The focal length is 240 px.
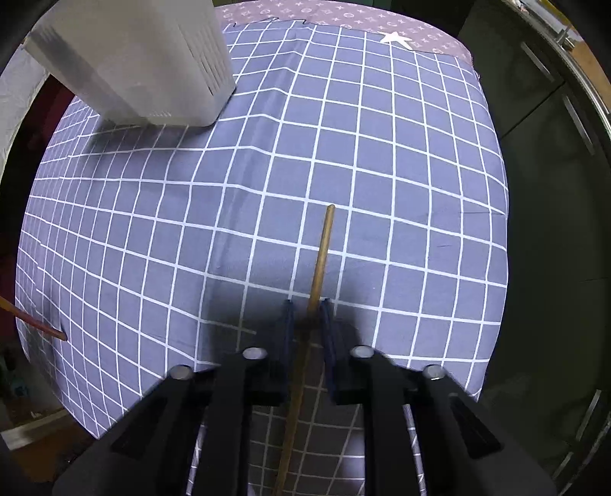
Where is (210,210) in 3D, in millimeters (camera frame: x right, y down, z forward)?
(-58, -26, 138)

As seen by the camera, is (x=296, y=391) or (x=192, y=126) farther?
(x=192, y=126)

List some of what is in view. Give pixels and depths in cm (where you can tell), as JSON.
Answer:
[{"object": "purple checked tablecloth", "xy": [382, 172], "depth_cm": 13.8}, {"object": "holder", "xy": [145, 69]}]

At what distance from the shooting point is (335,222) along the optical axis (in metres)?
0.135

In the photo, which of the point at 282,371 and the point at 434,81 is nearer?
the point at 282,371

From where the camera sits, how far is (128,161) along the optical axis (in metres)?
0.147

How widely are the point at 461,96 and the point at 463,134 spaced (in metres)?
0.053

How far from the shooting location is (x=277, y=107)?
146mm

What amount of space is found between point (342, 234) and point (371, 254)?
0.067 feet

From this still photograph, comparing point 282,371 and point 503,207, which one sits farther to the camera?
point 503,207

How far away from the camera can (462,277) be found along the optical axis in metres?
0.128

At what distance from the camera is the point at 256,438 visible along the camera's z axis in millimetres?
120

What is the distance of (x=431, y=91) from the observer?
14.7 cm

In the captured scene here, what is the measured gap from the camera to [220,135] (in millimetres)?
144

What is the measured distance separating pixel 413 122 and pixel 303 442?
23.9 cm

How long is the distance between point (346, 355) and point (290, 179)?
0.104 metres

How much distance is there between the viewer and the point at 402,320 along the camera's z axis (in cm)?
12.7

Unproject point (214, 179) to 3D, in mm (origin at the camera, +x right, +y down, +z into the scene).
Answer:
(-58, -47, 140)
